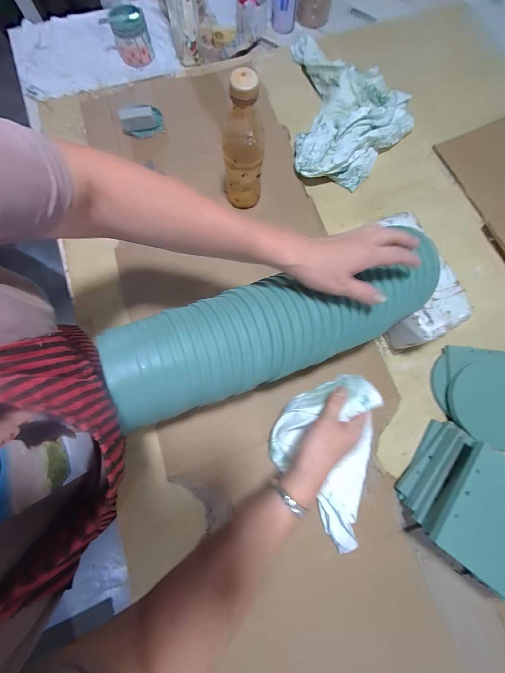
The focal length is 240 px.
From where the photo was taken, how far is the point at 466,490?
0.32 m

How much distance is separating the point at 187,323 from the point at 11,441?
18.7cm

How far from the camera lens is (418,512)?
0.36 meters

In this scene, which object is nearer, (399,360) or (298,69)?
(399,360)

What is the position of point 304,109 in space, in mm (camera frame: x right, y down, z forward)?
(132, -578, 619)

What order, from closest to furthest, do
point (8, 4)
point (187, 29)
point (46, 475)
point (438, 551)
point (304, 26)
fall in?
point (46, 475) → point (438, 551) → point (187, 29) → point (304, 26) → point (8, 4)

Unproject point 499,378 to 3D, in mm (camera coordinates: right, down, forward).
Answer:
(435, 74, 429)

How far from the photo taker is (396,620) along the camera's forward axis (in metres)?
0.35

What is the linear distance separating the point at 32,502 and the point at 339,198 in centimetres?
66.6

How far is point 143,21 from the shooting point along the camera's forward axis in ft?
1.98

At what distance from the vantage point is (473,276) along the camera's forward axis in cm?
50.2

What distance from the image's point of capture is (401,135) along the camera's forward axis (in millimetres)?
545

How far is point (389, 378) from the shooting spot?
1.489 feet

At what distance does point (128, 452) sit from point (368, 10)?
1344 mm

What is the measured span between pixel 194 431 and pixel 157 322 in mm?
213

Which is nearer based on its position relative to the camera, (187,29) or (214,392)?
(214,392)

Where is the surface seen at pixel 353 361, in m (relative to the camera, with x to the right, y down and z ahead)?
(0.189, 0.047, 0.458)

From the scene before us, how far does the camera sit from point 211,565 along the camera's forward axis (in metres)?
0.25

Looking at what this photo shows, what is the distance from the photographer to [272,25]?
68.2 cm

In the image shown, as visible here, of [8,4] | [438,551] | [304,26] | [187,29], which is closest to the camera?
[438,551]

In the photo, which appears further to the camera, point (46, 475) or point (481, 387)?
point (481, 387)

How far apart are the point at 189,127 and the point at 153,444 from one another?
29.69 inches

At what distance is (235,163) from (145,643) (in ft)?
1.94
